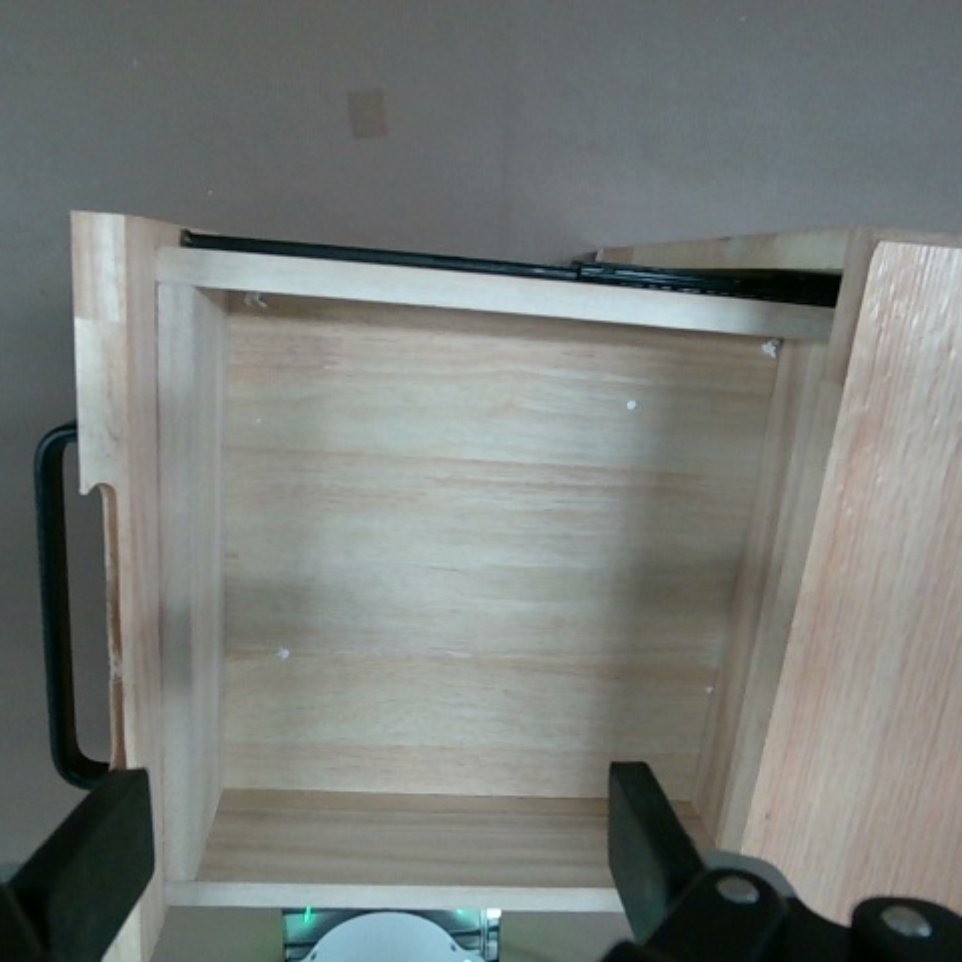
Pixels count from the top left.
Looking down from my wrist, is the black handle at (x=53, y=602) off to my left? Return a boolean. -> true
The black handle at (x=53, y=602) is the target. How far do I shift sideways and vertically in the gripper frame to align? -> left 147 mm, then down 21 mm
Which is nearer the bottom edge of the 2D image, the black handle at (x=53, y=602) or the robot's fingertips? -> the robot's fingertips
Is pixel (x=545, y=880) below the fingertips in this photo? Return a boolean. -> true
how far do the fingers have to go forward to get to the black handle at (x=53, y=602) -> 162 mm
